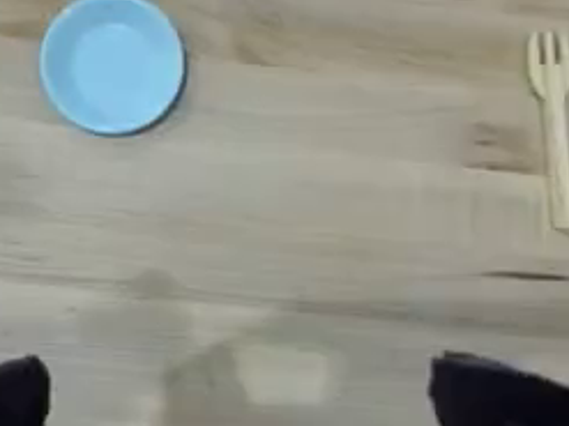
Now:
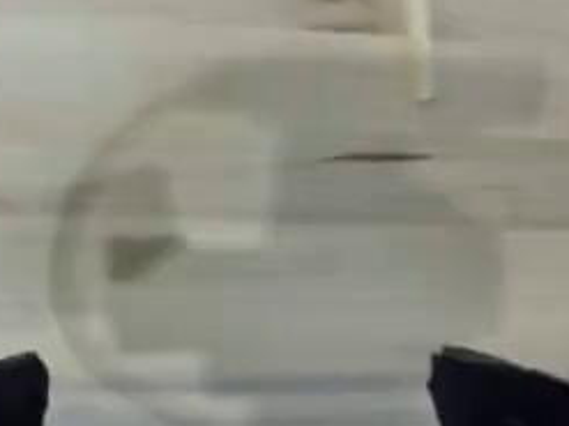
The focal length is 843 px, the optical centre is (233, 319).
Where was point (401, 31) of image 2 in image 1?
[547, 171]
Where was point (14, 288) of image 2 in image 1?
[200, 367]
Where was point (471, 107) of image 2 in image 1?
out of view
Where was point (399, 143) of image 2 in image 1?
[544, 265]
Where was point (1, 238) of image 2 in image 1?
[193, 322]
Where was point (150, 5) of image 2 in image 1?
[336, 140]
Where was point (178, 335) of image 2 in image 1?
[339, 420]
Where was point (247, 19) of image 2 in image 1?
[415, 155]
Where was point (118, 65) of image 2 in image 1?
[305, 186]
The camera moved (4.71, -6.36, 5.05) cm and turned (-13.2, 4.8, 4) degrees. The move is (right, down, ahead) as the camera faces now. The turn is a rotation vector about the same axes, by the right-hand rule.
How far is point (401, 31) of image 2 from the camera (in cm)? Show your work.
In image 1: (547, 171)
Lens distortion: small
With the camera's turn undone = (547, 171) rotated by (13.2, -4.8, -4) degrees = (470, -55)
Disparity in y = -55 − 31 = -86 px
Pixels from centre = -55 − 319 = -374 px
Depth = (focal length × move down − pixels from centre × move ahead) ÷ disparity = (843 × (-6.36) − (-374) × 5.05) ÷ (-86) = (-5361.48 − (-1888.7)) ÷ (-86) = -3472.78 ÷ (-86) = 40.4 cm
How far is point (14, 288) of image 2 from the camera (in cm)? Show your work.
In image 1: (200, 367)
Lens distortion: small
With the camera's turn undone = (200, 367) rotated by (13.2, -4.8, -4) degrees = (124, 176)
Disparity in y = 176 − 288 = -112 px
Pixels from centre = 176 − 319 = -143 px
Depth = (focal length × move down − pixels from centre × move ahead) ÷ disparity = (843 × (-6.36) − (-143) × 5.05) ÷ (-112) = (-5361.48 − (-722.15)) ÷ (-112) = -4639.33 ÷ (-112) = 41.4 cm
